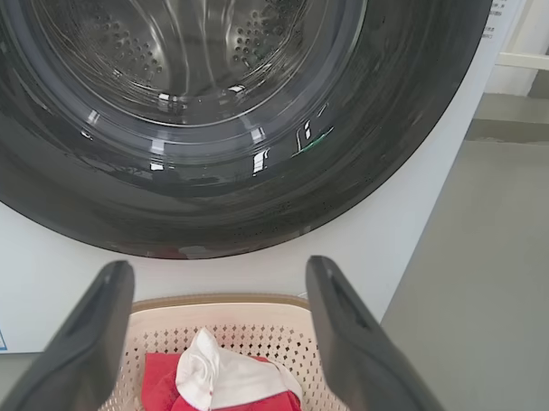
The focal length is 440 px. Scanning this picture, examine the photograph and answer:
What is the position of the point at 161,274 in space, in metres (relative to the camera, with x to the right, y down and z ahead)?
(-0.143, 0.086, 0.539)

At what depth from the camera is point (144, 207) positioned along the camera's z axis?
0.436 metres

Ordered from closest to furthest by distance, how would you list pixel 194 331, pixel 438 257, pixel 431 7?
pixel 431 7 → pixel 194 331 → pixel 438 257

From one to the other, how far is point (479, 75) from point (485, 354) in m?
0.507

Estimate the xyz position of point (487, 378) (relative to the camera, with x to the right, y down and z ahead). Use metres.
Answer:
(0.329, 0.270, 0.692)

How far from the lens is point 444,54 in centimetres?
39.9

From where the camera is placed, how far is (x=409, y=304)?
0.786 meters

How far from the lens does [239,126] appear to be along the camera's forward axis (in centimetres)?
44.5

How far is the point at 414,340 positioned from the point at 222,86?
1.705 ft

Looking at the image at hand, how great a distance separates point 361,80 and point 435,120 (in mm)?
78

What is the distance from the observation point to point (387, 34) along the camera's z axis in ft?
1.317

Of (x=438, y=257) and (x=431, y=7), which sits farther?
(x=438, y=257)

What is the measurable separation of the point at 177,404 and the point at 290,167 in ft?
0.921

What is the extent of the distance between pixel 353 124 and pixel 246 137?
4.14 inches

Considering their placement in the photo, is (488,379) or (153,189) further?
(488,379)

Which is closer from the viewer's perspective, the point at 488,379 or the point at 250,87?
the point at 250,87

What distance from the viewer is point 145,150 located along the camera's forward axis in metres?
0.426

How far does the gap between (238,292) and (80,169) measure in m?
0.250

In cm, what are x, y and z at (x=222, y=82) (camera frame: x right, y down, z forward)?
(-5.2, -12.1, 43.1)

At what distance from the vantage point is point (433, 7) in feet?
1.255

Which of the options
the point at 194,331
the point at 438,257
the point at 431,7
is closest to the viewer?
the point at 431,7

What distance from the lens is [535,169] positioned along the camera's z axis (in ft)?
4.647

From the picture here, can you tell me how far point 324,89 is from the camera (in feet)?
1.407
